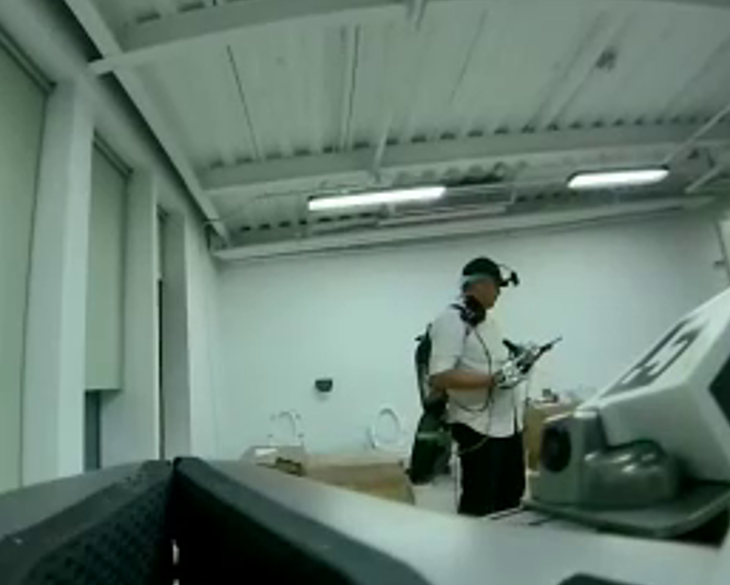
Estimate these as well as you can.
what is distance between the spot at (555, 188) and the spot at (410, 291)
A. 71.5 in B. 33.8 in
A
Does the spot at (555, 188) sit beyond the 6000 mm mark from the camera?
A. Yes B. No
B
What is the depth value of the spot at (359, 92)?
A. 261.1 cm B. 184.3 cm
A
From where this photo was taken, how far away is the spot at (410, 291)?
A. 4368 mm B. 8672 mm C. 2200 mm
A
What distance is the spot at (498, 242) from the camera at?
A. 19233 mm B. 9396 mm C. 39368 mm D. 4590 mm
D
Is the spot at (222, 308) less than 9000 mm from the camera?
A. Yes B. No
A
